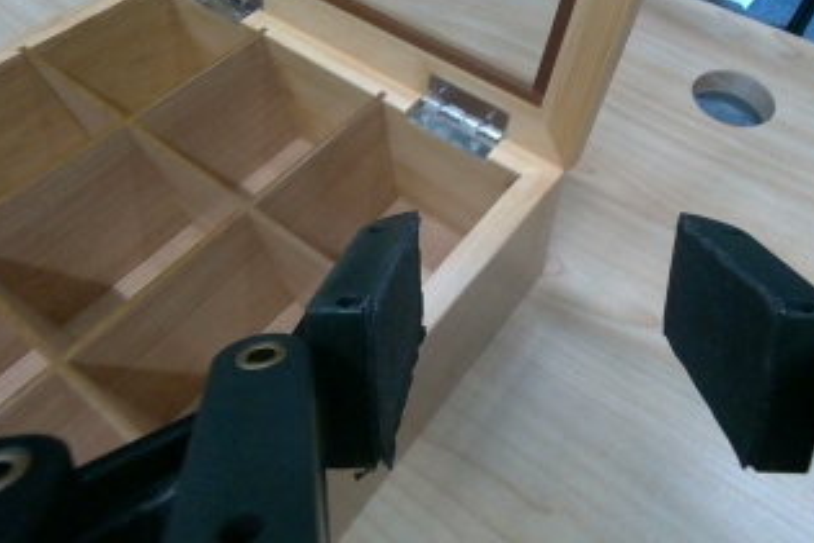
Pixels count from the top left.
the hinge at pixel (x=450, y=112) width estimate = 2.0cm
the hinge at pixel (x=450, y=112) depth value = 22.1cm
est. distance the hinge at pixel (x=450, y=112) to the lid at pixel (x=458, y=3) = 19.8cm
